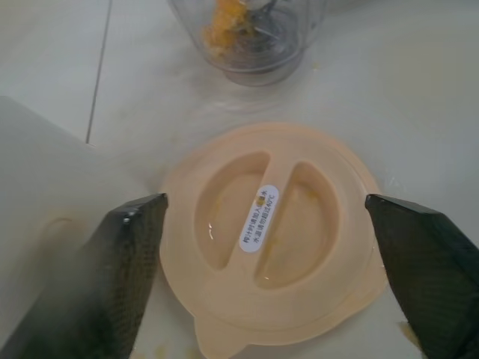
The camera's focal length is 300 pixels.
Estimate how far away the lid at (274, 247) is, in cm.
17.0
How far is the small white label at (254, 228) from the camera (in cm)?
16.1
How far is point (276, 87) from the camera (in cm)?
22.7
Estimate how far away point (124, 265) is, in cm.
6.5
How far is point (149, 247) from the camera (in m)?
0.08
